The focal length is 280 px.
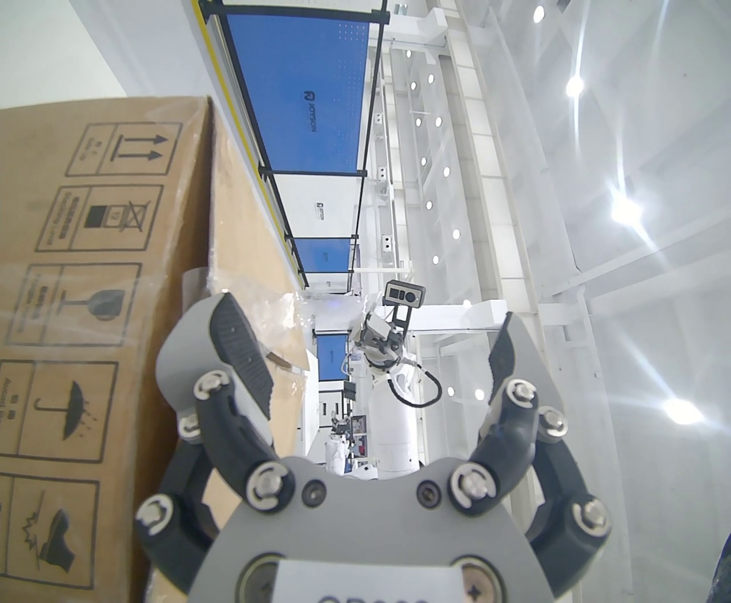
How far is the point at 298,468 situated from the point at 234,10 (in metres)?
2.591

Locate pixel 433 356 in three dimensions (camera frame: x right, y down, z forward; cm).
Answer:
(150.0, 136.8, 682.5)

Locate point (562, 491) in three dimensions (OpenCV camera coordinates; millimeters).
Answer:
(48, 49, 66)

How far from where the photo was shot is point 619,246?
11.251ft

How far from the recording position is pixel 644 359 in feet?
10.366

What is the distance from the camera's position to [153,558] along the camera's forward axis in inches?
2.22

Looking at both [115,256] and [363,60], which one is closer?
[115,256]

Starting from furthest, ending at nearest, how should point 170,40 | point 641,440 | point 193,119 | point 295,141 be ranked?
1. point 641,440
2. point 295,141
3. point 170,40
4. point 193,119

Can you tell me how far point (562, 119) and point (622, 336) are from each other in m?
3.368

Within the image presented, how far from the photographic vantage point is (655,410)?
118.46 inches

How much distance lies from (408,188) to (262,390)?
772.9 cm

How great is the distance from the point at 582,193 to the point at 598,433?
11.419 ft

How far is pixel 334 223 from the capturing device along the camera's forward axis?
381.8 cm

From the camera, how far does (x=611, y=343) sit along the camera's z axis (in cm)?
356.6

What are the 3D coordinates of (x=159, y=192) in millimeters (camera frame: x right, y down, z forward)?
(-93, -47, 114)

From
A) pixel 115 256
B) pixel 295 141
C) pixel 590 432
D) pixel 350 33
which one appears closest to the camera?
pixel 115 256

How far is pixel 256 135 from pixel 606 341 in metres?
4.919

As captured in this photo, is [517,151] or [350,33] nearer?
[350,33]

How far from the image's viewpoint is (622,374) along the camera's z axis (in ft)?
11.252

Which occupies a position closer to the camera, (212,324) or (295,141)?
(212,324)

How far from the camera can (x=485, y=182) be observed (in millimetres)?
5058

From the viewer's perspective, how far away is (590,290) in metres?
3.882

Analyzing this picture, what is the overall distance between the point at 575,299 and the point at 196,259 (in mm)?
5100
